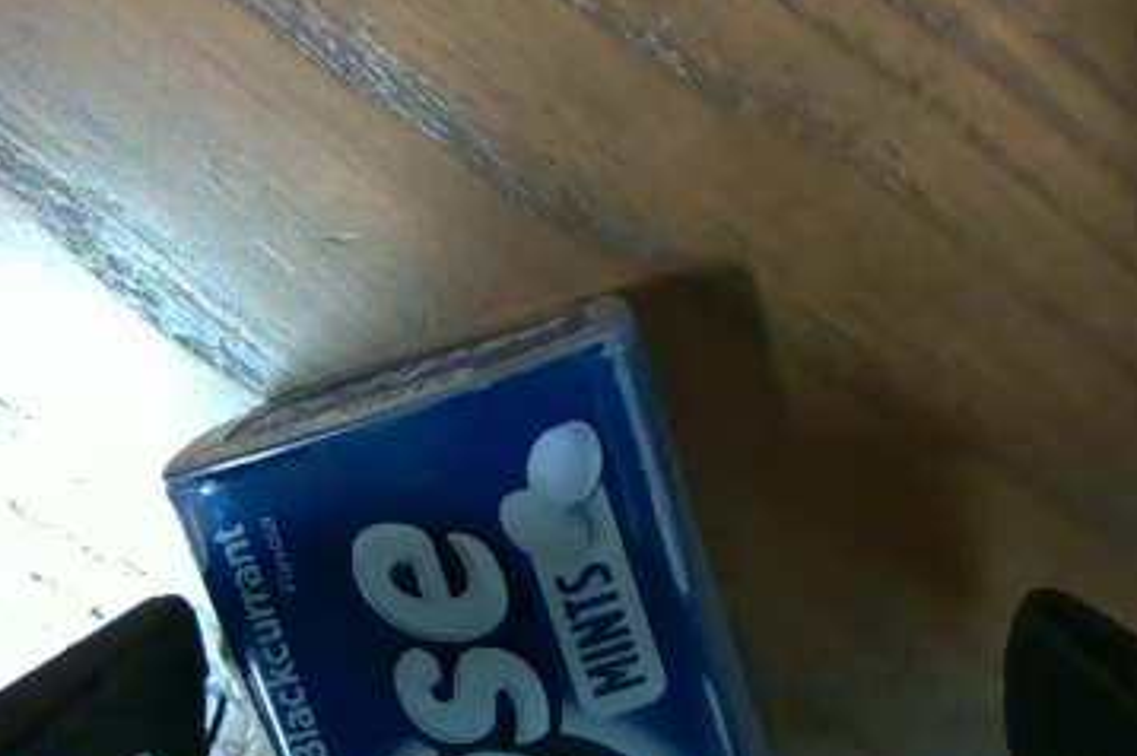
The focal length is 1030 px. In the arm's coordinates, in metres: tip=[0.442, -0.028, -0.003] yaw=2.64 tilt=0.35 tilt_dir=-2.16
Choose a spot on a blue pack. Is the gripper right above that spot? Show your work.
Blue pack: at (433, 513)
Going straight down, the gripper lands at: (588, 678)
Error right in the image ≈ -0.012 m
Error up in the image ≈ 0.020 m
Image right, in the arm's axes = (cos(yaw), sin(yaw)) = (cos(2.64), sin(2.64)) = (-0.877, 0.481)
Image up, in the arm's axes = (-sin(yaw), cos(yaw)) = (-0.481, -0.877)
Move = error right × image right + error up × image up = -0.012 × (-0.877, 0.481) + 0.020 × (-0.481, -0.877) = (0.001, -0.023) m
New position = tip + move = (0.442, -0.028) + (0.001, -0.023) = (0.443, -0.051) m
Length of the move = √(0.001² + (-0.023)²) = 0.023 m
Lined up (within 0.02 m)? 0.023 ≥ 0.02, so no
